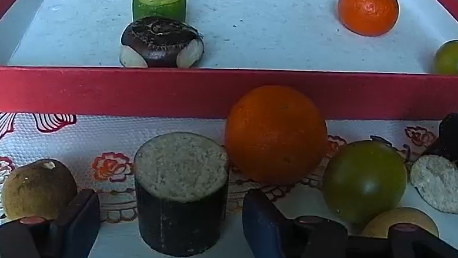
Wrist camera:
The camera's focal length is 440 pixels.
If the green tomato at (x=364, y=178) and the orange at (x=276, y=130) got mixed up and traded places, where would the green tomato at (x=364, y=178) sit relative to the orange at (x=276, y=130) afterward, right or left? left
If you kept only the pixel columns with index above width / 2, would the green tomato at (x=364, y=178) still be visible? yes
Which of the orange at (x=276, y=130) or the green tomato at (x=364, y=178) sits with a smaller gap to the image's upper border? the orange
If a robot sorting these two by position mixed up its rule and ordered them left-to-right instead of right-to-left, which comes first, the dark cylinder at (x=181, y=170) or the orange at (x=276, y=130)? the dark cylinder
